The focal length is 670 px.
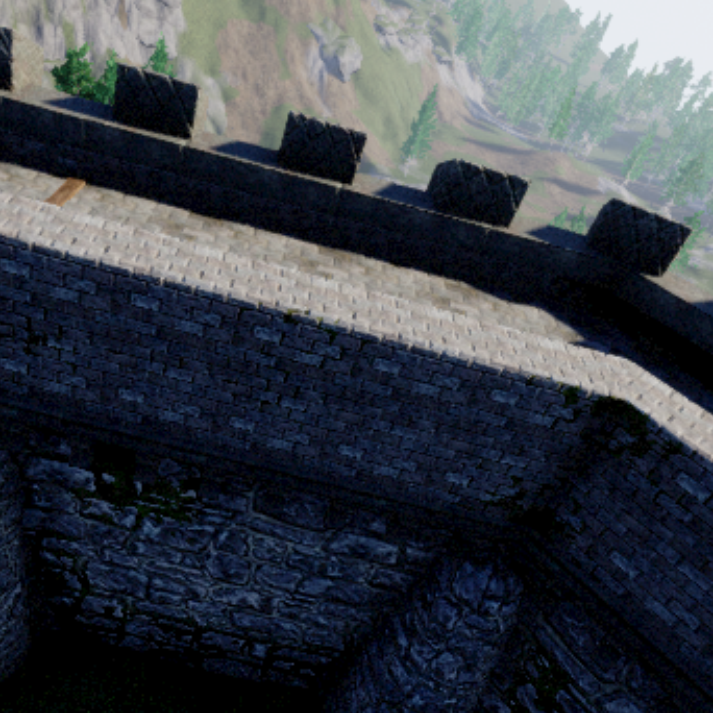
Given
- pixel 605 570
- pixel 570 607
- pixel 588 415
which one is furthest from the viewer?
pixel 570 607

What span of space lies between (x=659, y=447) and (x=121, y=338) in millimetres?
6631

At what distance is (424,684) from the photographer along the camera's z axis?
1102 cm

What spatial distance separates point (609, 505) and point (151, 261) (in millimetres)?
6550

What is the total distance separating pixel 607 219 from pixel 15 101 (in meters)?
10.1

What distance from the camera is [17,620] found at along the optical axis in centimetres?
1116

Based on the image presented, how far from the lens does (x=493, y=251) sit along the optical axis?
39.3 feet

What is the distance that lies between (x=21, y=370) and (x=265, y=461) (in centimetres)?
347

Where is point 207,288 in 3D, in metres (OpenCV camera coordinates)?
(-1.78, -0.80, 7.65)

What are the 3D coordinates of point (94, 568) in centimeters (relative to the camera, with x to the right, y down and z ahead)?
(-468, 375, 1149)

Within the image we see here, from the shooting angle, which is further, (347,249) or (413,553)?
(347,249)

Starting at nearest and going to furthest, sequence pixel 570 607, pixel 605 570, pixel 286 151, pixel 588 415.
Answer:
pixel 588 415, pixel 605 570, pixel 570 607, pixel 286 151

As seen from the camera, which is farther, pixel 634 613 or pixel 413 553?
pixel 413 553

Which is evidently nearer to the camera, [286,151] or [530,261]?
[286,151]

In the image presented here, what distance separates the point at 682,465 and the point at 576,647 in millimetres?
3845

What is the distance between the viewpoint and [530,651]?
437 inches

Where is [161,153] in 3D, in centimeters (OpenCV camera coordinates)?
(-328, -338, 1075)

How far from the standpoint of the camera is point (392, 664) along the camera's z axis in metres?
11.3

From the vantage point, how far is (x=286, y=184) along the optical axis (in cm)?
1114

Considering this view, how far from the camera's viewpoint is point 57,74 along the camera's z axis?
42.5 meters

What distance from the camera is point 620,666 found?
10.0 metres

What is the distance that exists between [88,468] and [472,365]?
230 inches

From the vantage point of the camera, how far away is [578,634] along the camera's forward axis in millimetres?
10402
